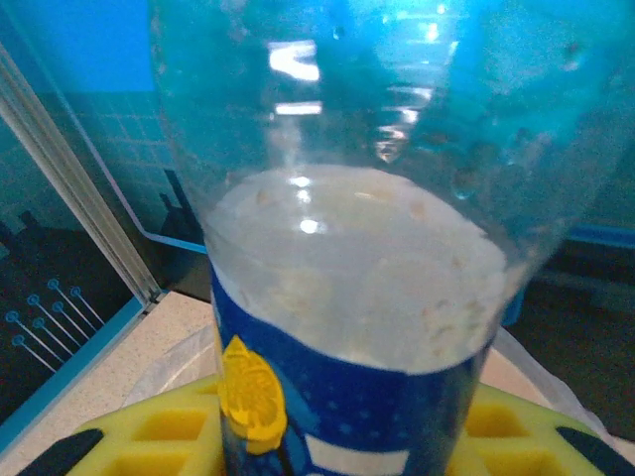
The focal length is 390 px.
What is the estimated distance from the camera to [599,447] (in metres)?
0.057

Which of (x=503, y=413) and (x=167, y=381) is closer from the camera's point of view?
(x=503, y=413)

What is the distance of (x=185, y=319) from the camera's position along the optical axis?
0.713 metres

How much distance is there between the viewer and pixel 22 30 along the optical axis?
478 millimetres

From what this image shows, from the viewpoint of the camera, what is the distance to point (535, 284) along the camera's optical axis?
367 millimetres

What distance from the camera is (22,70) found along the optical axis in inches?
21.01

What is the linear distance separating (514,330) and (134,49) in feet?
1.674

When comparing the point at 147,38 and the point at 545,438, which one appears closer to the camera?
the point at 545,438

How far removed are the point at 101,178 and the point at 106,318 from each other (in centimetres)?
29.3

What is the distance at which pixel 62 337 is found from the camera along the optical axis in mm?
685

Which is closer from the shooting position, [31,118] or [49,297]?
[31,118]

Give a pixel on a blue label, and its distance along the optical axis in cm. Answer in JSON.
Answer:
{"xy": [347, 397], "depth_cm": 3.3}

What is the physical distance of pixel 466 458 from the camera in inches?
2.14

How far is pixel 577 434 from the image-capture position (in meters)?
0.060

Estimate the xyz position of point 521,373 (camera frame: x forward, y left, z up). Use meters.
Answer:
(0.220, -0.116, -0.075)

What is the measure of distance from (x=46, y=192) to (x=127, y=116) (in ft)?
0.798

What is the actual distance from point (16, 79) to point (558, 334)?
0.754m

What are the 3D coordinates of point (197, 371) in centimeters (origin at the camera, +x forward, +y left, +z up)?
(26.7, 8.4, -8.9)
